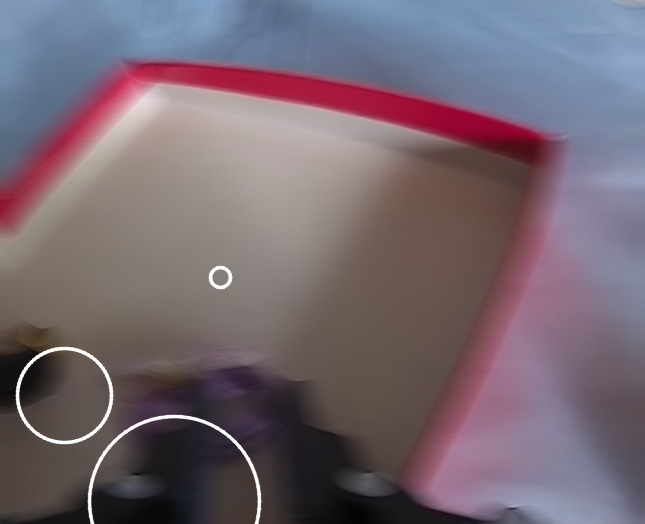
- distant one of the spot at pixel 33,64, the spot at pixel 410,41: The spot at pixel 33,64
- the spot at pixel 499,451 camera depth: 121mm
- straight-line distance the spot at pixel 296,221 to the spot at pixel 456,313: 69mm
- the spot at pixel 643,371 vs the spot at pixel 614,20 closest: The spot at pixel 643,371
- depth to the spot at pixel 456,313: 145mm
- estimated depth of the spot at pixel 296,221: 179mm
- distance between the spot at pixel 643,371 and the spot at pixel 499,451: 52mm
